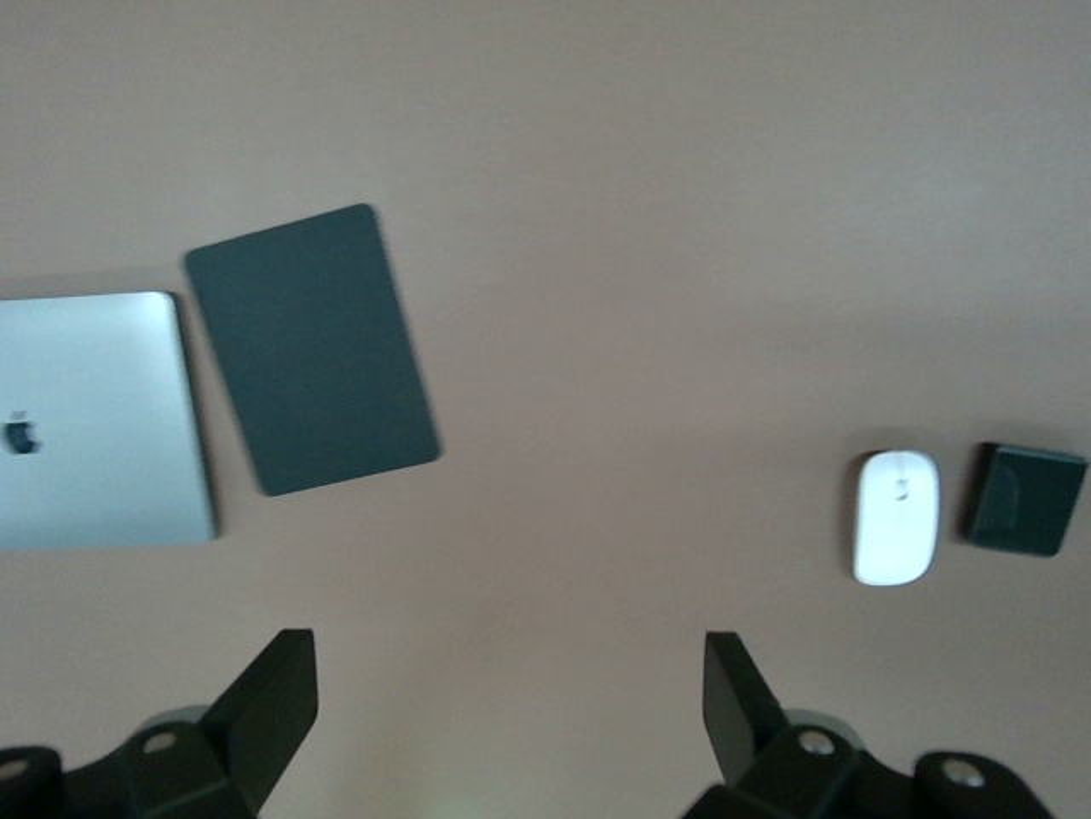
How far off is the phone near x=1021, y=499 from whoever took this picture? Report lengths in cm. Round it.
Approx. 51 centimetres.
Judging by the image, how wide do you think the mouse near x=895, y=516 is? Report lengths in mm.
Approx. 63 millimetres.
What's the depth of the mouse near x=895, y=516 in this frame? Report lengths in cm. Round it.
Approx. 51 centimetres.
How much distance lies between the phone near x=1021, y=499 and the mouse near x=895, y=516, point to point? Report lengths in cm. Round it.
Approx. 10 centimetres.
